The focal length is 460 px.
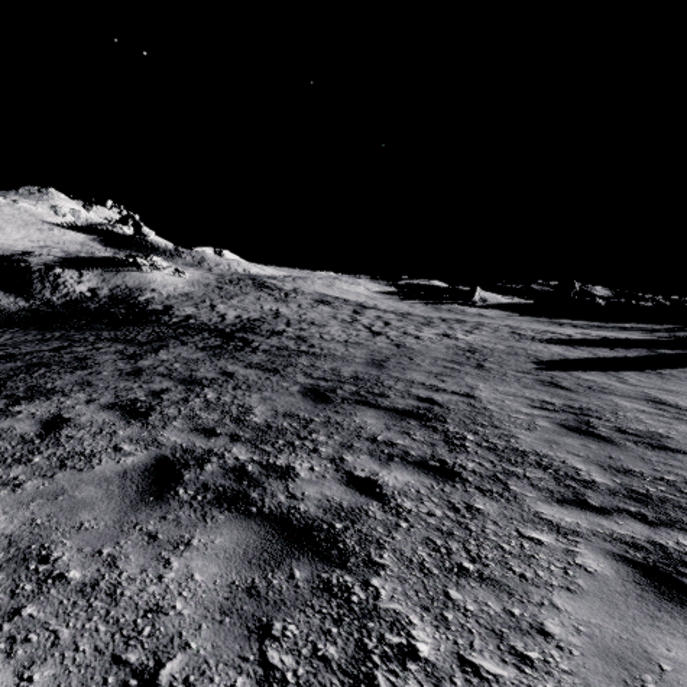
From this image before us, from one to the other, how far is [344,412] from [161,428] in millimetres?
2720

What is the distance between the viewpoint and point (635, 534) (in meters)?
4.07

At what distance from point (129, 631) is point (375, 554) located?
1.61m

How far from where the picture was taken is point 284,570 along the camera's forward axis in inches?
120

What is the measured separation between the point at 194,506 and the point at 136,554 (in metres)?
0.76

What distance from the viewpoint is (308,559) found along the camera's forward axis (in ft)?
10.5

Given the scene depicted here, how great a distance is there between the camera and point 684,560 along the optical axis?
3701 millimetres

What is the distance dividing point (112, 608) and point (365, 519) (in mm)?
1918

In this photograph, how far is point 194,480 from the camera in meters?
4.34

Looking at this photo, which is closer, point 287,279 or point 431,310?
point 431,310

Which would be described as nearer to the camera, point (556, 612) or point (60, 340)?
point (556, 612)

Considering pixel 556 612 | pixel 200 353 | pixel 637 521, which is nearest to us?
pixel 556 612

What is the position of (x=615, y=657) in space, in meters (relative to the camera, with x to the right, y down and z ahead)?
(1.34, 1.56, 2.55)

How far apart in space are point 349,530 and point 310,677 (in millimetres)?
1418

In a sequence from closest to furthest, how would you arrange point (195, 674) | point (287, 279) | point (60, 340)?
1. point (195, 674)
2. point (60, 340)
3. point (287, 279)

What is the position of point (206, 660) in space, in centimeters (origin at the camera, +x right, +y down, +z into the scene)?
(-67, 152, 227)

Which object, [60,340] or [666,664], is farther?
[60,340]

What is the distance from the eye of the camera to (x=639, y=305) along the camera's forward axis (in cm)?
5874

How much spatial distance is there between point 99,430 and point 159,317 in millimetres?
19397

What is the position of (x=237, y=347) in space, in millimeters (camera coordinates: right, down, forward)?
(-3216, 124, 13758)

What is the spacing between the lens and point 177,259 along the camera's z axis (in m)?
65.8

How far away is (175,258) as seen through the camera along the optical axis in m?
66.3

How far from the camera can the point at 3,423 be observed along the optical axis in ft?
18.3
